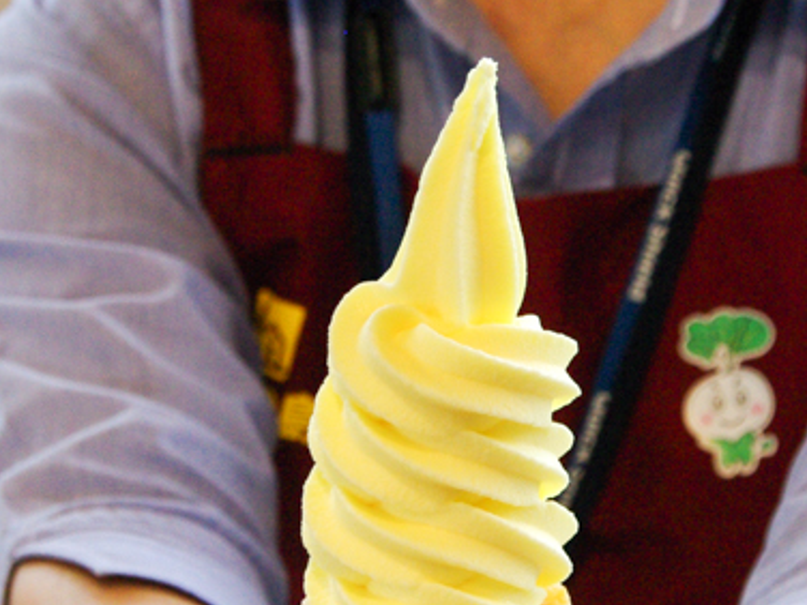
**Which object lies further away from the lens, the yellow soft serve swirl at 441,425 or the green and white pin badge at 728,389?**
the green and white pin badge

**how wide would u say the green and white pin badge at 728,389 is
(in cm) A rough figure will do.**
3 cm

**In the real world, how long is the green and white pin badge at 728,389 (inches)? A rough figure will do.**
2 in

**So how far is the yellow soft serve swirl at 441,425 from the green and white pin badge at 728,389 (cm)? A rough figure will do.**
26 cm

